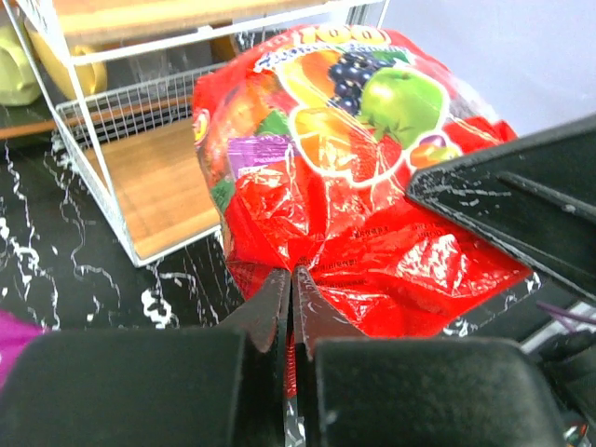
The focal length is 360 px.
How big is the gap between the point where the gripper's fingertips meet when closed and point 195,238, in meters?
0.310

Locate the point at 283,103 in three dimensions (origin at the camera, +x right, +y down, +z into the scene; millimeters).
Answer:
(-7, -53, 156)

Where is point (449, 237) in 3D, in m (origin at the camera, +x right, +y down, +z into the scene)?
(0.062, 0.005, 0.149)

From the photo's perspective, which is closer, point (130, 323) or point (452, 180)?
point (452, 180)

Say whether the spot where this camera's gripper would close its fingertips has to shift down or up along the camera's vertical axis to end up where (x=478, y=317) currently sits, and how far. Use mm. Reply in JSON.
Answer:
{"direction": "down", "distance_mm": 90}

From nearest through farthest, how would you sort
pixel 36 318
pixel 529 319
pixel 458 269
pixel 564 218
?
pixel 564 218 → pixel 458 269 → pixel 36 318 → pixel 529 319

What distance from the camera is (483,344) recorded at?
0.034 m

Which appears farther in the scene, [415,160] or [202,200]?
[202,200]

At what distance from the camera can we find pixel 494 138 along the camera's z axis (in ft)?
0.486

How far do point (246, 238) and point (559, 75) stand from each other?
1.988 feet

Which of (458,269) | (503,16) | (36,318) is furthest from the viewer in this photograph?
(503,16)

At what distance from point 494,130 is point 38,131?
534mm

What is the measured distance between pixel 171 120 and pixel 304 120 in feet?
1.459

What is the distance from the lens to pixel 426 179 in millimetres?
146

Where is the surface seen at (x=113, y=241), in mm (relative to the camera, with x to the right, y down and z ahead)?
(-214, 17, 415)

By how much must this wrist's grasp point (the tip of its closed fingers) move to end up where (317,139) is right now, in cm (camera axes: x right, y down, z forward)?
(0.9, -5.6, 0.1)

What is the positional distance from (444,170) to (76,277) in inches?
15.26

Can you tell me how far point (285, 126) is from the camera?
0.151 meters

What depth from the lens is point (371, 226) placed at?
0.478ft

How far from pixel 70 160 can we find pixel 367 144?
1.523ft

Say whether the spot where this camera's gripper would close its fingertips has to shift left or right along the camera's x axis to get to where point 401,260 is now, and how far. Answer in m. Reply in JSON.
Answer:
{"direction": "right", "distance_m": 0.043}

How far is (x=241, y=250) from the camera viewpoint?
0.476 feet

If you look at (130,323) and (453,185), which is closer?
(453,185)

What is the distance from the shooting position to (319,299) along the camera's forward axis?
0.104 meters

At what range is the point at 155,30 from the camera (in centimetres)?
24.5

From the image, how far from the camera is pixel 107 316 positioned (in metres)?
0.364

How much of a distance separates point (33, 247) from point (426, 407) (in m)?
0.471
